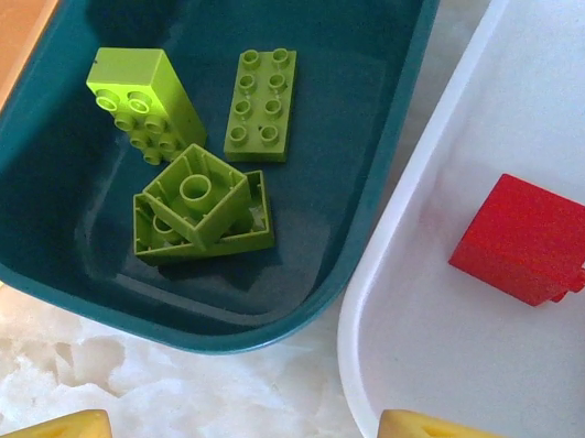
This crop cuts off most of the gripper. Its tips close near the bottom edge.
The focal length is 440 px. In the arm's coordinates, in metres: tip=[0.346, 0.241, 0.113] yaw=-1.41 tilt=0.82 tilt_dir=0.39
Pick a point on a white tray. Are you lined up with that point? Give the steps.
White tray: pixel (434, 341)
Going straight down, the gripper lands at: (300, 428)
Offset right in the picture ≈ 0.059 m
Offset up in the picture ≈ 0.034 m
Picture right, in the arm's axes = (cos(yaw), sin(yaw)) = (cos(-1.41), sin(-1.41)) = (0.160, -0.987)
Picture up, in the arm's axes = (-sin(yaw), cos(yaw)) = (0.987, 0.160)
Move = offset right × picture right + offset up × picture up = 0.059 × (0.160, -0.987) + 0.034 × (0.987, 0.160) = (0.043, -0.053) m
Goal = tip + move = (0.346, 0.241) + (0.043, -0.053) = (0.389, 0.188) m
Length of the move = √(0.043² + (-0.053)²) = 0.068 m
Lined up (within 0.02 m)? 0.068 ≥ 0.02, so no
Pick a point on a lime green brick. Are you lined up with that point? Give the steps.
Lime green brick: pixel (133, 83)
Going straight down, the gripper lands at: (300, 428)
Offset right in the picture ≈ -0.053 m
Offset up in the picture ≈ 0.135 m
Picture right, in the arm's axes = (cos(yaw), sin(yaw)) = (cos(-1.41), sin(-1.41)) = (0.160, -0.987)
Picture up, in the arm's axes = (-sin(yaw), cos(yaw)) = (0.987, 0.160)
Move = offset right × picture right + offset up × picture up = -0.053 × (0.160, -0.987) + 0.135 × (0.987, 0.160) = (0.125, 0.074) m
Goal = tip + move = (0.346, 0.241) + (0.125, 0.074) = (0.471, 0.315) m
Length of the move = √(0.125² + 0.074²) = 0.145 m
Lined up (within 0.02 m)? 0.145 ≥ 0.02, so no
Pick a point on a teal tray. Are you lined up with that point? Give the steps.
Teal tray: pixel (57, 176)
Going straight down, the gripper lands at: (300, 428)
Offset right in the picture ≈ -0.111 m
Offset up in the picture ≈ 0.120 m
Picture right, in the arm's axes = (cos(yaw), sin(yaw)) = (cos(-1.41), sin(-1.41)) = (0.160, -0.987)
Picture up, in the arm's axes = (-sin(yaw), cos(yaw)) = (0.987, 0.160)
Move = offset right × picture right + offset up × picture up = -0.111 × (0.160, -0.987) + 0.120 × (0.987, 0.160) = (0.101, 0.129) m
Goal = tip + move = (0.346, 0.241) + (0.101, 0.129) = (0.447, 0.370) m
Length of the move = √(0.101² + 0.129²) = 0.164 m
Lined up (within 0.02 m)? 0.164 ≥ 0.02, so no
